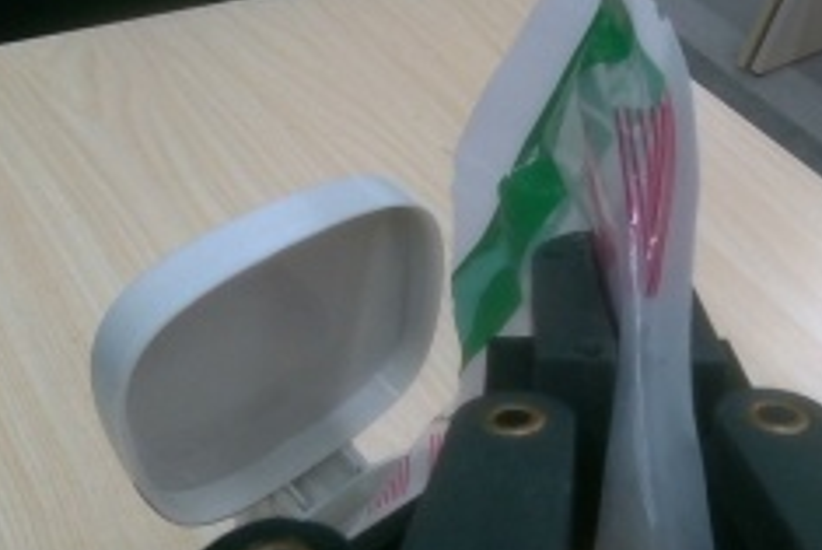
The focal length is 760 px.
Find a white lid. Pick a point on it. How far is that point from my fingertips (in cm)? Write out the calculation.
Where the fingertips would meet: pixel (586, 286), depth ≈ 11.2 cm
White lid: pixel (264, 341), depth ≈ 15.1 cm
Ahead = object depth - fingertip depth = 15.1 - 11.2 = 3.9 cm
Right of the fingertips ≈ -6.1 cm
Down from the fingertips ≈ 1.3 cm
Total distance = sqrt(ahead^2 + right^2 + down^2) = sqrt(3.9^2 + (-6.1)^2 + 1.3^2) = 7.4 cm
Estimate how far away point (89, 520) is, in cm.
26.3
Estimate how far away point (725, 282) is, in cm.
41.1
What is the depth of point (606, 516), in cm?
7.5
